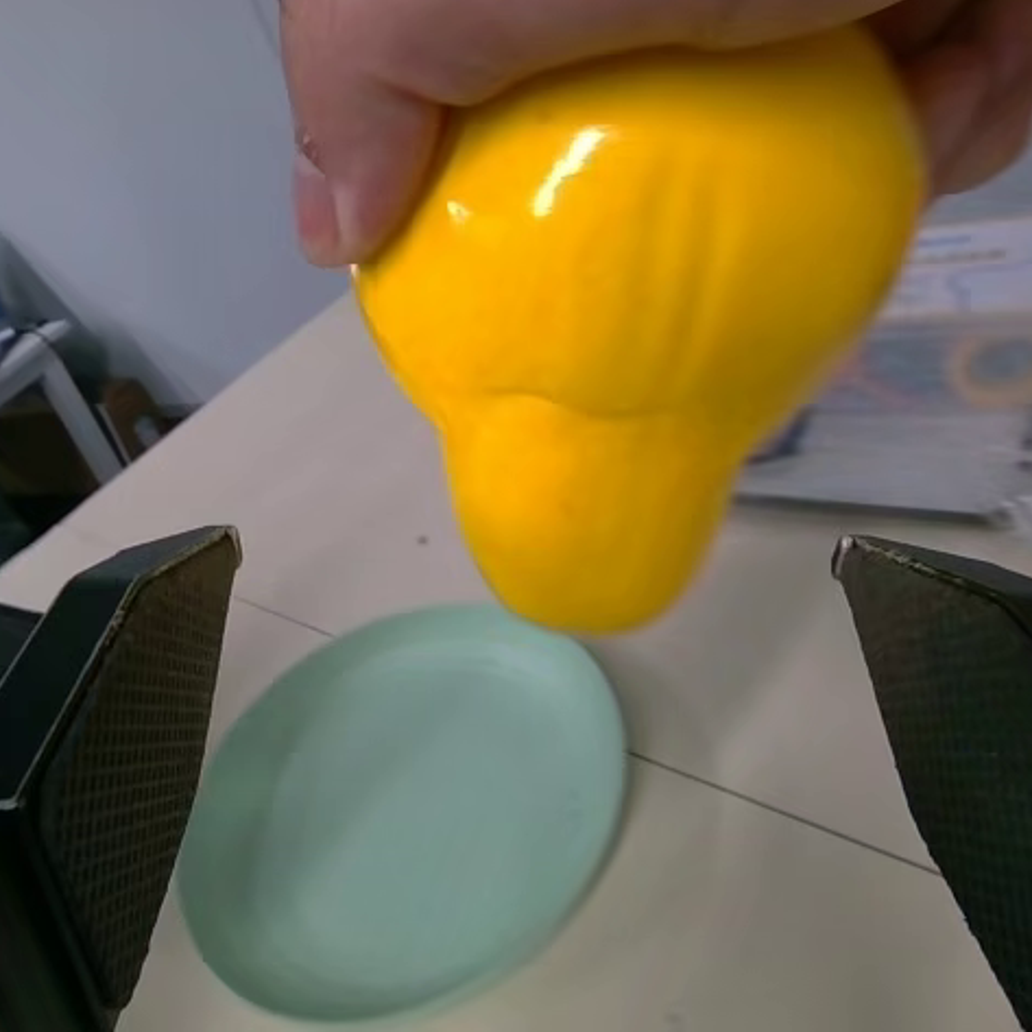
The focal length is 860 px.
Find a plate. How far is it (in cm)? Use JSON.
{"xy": [404, 814], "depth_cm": 34.2}
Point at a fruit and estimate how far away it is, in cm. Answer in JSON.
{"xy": [646, 247], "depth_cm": 8.0}
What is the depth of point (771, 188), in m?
0.08
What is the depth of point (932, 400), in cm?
36.7
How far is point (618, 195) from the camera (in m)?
0.08
